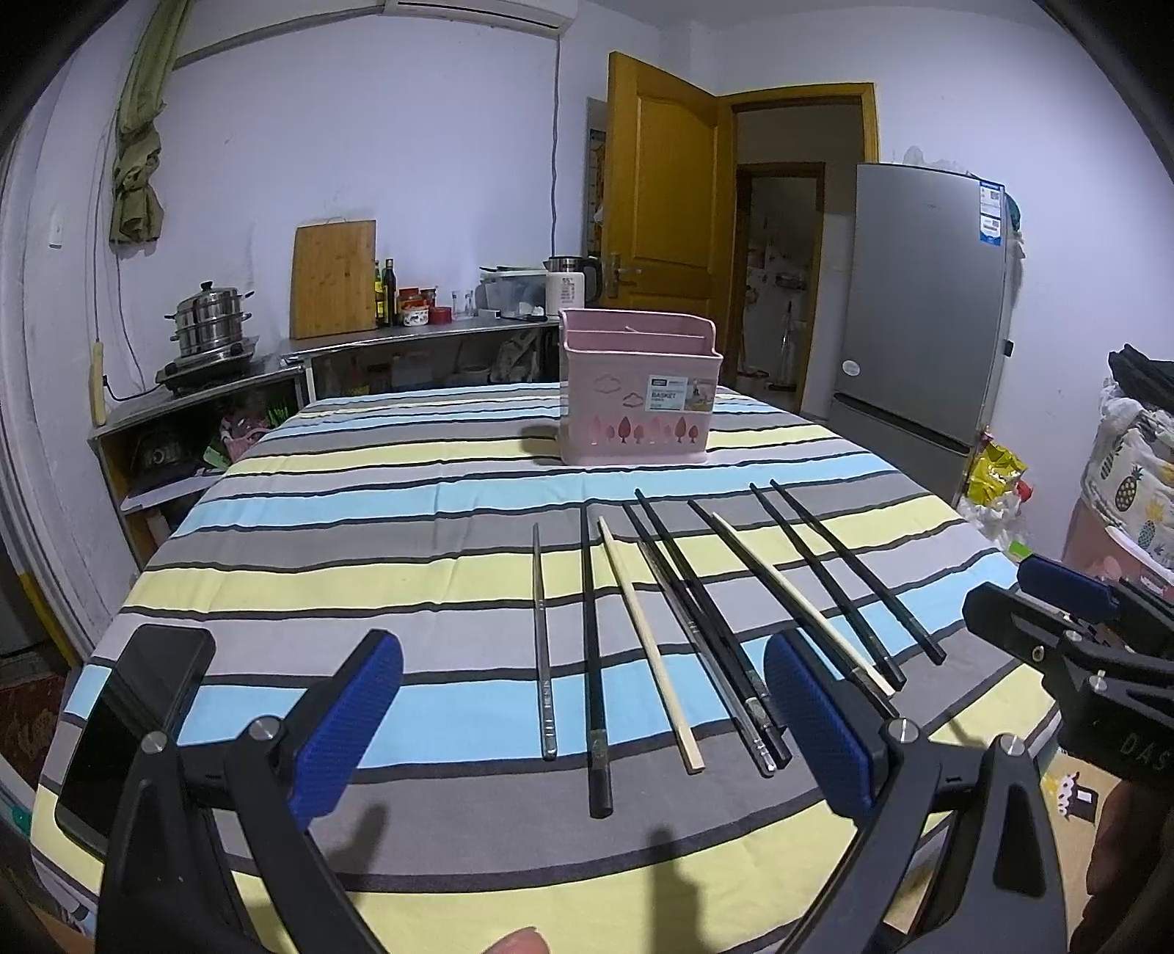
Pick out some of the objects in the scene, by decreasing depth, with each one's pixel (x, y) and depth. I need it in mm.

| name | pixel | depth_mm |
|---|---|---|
| white electric kettle | [566, 284] | 1445 |
| wooden cutting board | [333, 289] | 1313 |
| pink plastic basket | [637, 387] | 390 |
| black chopstick | [724, 637] | 227 |
| black chopstick | [737, 669] | 207 |
| black chopstick | [844, 665] | 205 |
| black chopstick | [936, 654] | 200 |
| silver metal chopstick | [544, 685] | 198 |
| black chopstick | [888, 666] | 197 |
| silver metal chopstick | [762, 757] | 161 |
| light wooden chopstick | [693, 760] | 160 |
| black chopstick | [600, 793] | 149 |

